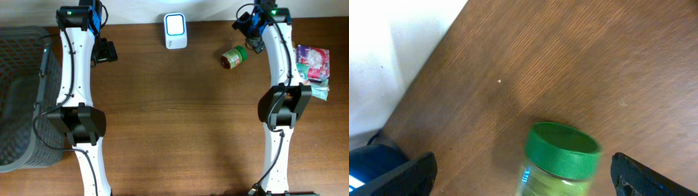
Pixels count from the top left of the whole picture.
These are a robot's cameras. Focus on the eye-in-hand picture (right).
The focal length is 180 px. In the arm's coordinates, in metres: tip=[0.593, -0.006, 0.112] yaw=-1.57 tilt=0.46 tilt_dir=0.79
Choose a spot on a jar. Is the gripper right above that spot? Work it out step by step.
Jar: at (563, 150)
Going straight down, the gripper lands at: (555, 118)
Error right in the image: about 0.015 m
Error up in the image: about -0.017 m
Image right, in the arm's axes = (cos(yaw), sin(yaw)) = (cos(-1.57), sin(-1.57)) = (0.001, -1.000)
Image up, in the arm's axes = (-sin(yaw), cos(yaw)) = (1.000, 0.001)
Move = error right * image right + error up * image up = 0.015 * (0.001, -1.000) + (-0.017) * (1.000, 0.001) = (-0.017, -0.015) m
New position = tip + move = (0.593, -0.006) + (-0.017, -0.015) = (0.576, -0.021) m
Length of the move = sqrt((-0.017)^2 + (-0.015)^2) = 0.023 m
Lined up (within 0.02 m)? 0.023 >= 0.02, so no
